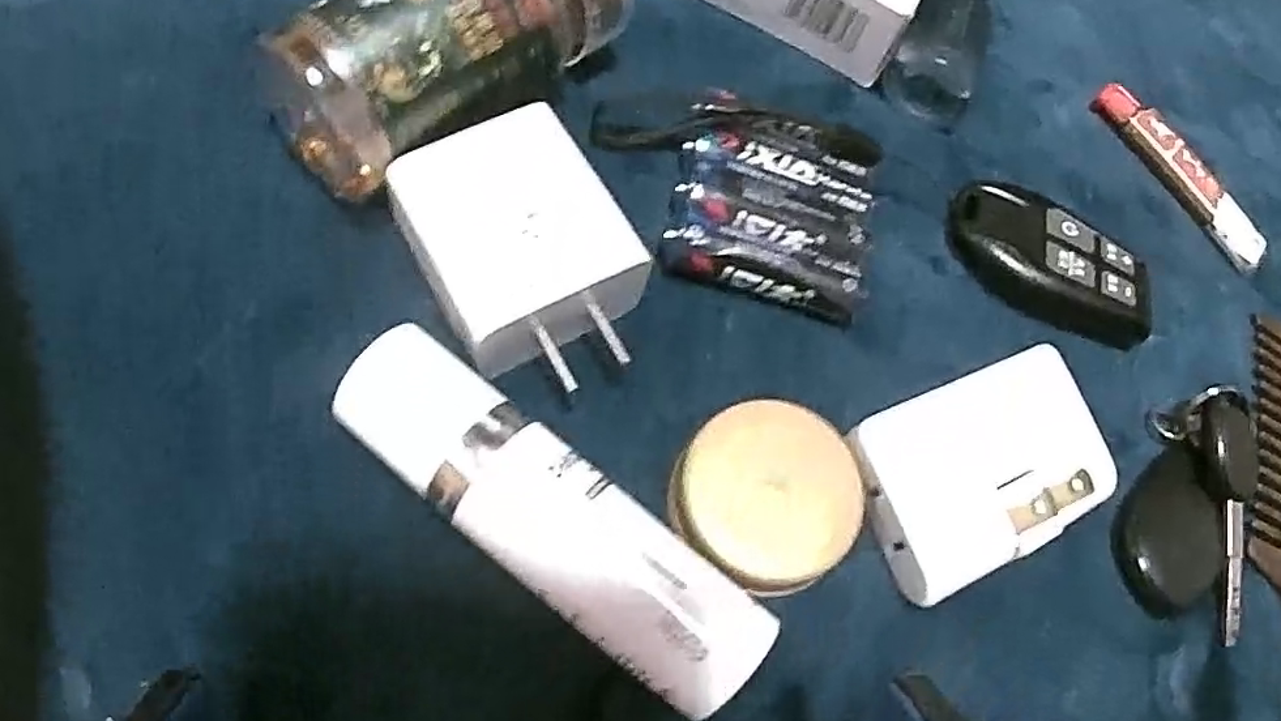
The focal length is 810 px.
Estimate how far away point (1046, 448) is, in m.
0.160
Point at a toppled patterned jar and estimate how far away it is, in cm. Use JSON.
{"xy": [449, 45], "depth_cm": 15.1}
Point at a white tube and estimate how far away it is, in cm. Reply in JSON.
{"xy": [554, 537], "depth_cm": 14.1}
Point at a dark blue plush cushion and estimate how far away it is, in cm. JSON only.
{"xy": [195, 18], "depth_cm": 19.8}
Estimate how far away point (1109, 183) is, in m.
0.206
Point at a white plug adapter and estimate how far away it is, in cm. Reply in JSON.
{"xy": [985, 472], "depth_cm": 15.7}
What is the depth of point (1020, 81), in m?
0.218
